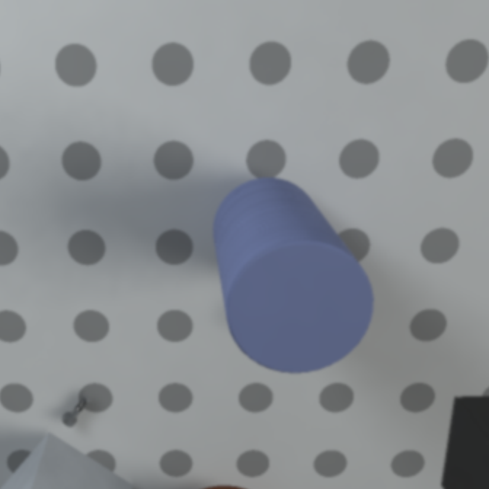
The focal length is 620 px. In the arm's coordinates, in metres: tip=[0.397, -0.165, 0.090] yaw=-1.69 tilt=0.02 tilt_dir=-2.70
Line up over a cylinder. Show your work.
Cylinder: at (288, 278)
Going straight down, the gripper lands at: (183, 208)
Error right in the picture ≈ 0.033 m
Error up in the picture ≈ 0.001 m
Picture right, in the arm's axes = (cos(yaw), sin(yaw)) = (cos(-1.69), sin(-1.69)) = (-0.119, -0.993)
Picture up, in the arm's axes = (-sin(yaw), cos(yaw)) = (0.993, -0.119)
Move = error right × picture right + error up × picture up = 0.033 × (-0.119, -0.993) + 0.001 × (0.993, -0.119) = (-0.003, -0.033) m
New position = tip + move = (0.397, -0.165) + (-0.003, -0.033) = (0.394, -0.198) m
Distance to move = √((-0.003)² + (-0.033)²) = 0.033 m
Lined up before the move (within 0.02 m)? 0.033 ≥ 0.02, so no
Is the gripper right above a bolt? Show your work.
Bolt: at (72, 415)
Going straight down, the gripper lands at: (183, 208)
Error right in the picture ≈ -0.058 m
Error up in the picture ≈ -0.109 m
Picture right, in the arm's axes = (cos(yaw), sin(yaw)) = (cos(-1.69), sin(-1.69)) = (-0.119, -0.993)
Picture up, in the arm's axes = (-sin(yaw), cos(yaw)) = (0.993, -0.119)
Move = error right × picture right + error up × picture up = -0.058 × (-0.119, -0.993) + (-0.109) × (0.993, -0.119) = (-0.101, 0.071) m
New position = tip + move = (0.397, -0.165) + (-0.101, 0.071) = (0.296, -0.094) m
Distance to move = √((-0.101)² + 0.071²) = 0.123 m
Lined up (within 0.02 m)? 0.123 ≥ 0.02, so no
